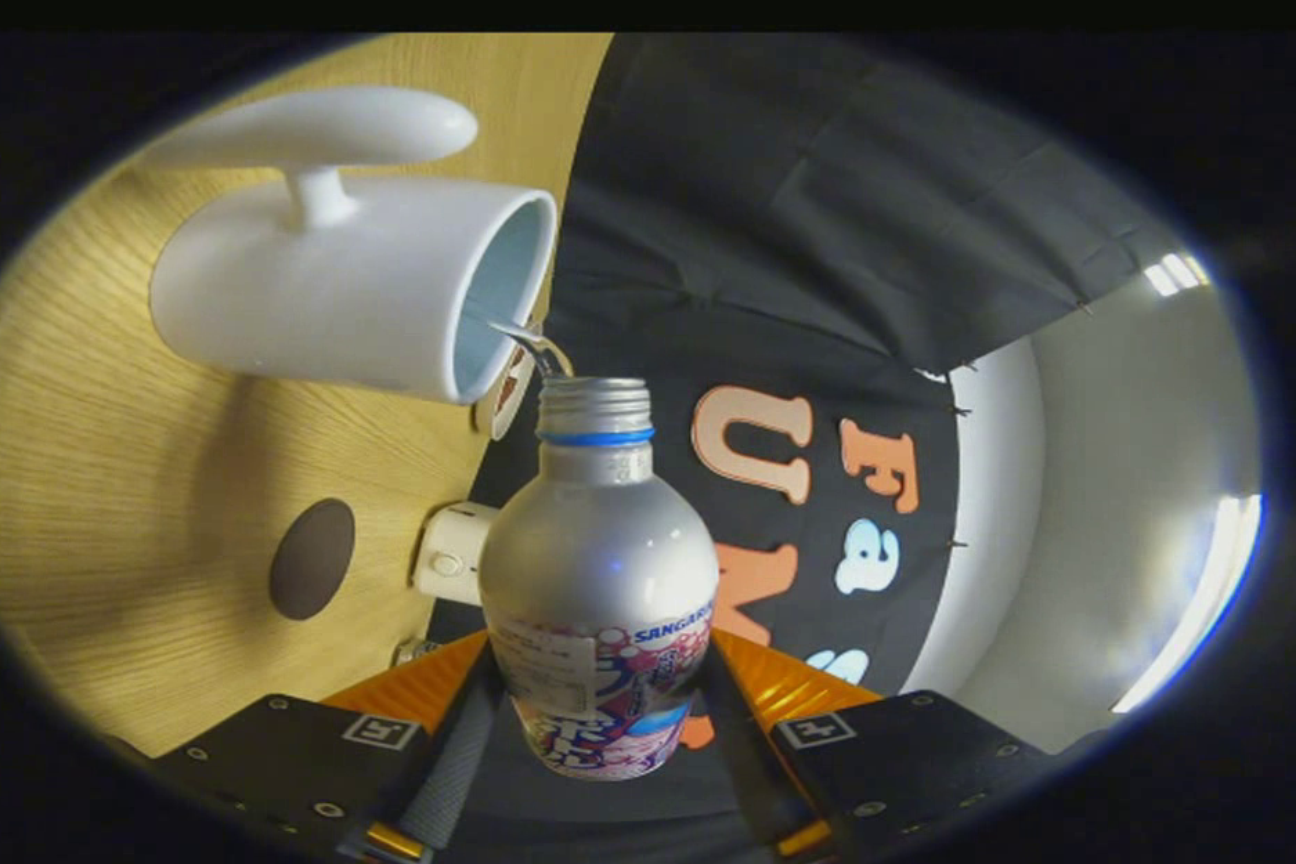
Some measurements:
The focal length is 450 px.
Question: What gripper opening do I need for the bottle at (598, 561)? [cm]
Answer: Around 5.8 centimeters.

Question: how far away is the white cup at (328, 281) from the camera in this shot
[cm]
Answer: Around 7.6 centimeters.

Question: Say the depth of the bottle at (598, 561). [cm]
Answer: Around 9.6 centimeters.

